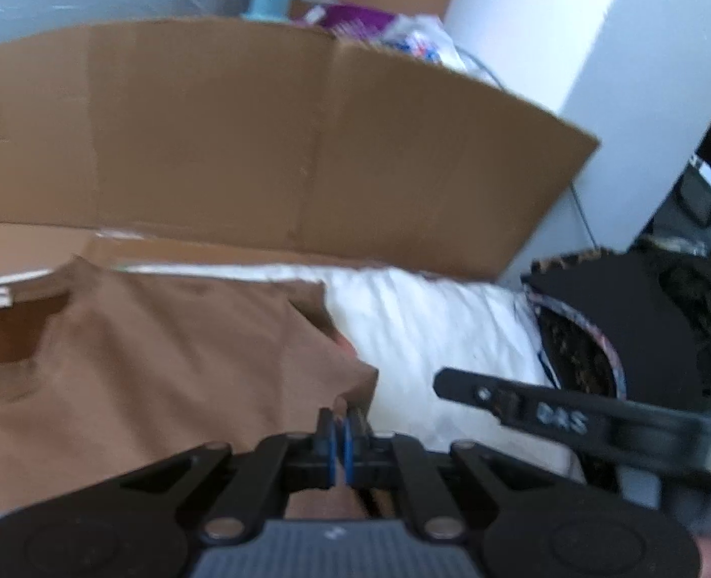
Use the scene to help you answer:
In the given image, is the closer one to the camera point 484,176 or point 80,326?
point 80,326

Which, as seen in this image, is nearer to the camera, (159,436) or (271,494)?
(271,494)

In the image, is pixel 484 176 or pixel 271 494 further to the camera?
pixel 484 176

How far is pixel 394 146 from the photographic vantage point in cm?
31.5

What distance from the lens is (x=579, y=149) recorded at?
0.292 metres

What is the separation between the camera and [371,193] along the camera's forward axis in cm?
35.5

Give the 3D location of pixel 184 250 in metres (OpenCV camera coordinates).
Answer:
(-0.179, -0.044, 0.362)

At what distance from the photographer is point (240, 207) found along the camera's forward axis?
0.362m

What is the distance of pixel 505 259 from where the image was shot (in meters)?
0.418

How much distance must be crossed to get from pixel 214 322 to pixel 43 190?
305 mm

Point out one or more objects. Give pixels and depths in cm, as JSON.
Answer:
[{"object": "white sheet", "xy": [434, 337], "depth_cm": 34.0}, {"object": "brown shirt", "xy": [135, 356], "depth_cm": 23.4}, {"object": "cardboard sheet", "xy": [287, 140], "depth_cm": 31.2}]

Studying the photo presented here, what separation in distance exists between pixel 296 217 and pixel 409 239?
123 millimetres

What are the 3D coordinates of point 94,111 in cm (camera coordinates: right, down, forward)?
(-25.1, -18.3, 26.8)

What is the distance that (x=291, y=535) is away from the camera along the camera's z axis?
5.8cm

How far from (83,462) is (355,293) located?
0.272 meters

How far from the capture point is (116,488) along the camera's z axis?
64 mm

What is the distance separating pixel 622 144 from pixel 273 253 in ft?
1.375

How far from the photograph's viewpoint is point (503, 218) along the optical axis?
0.373m
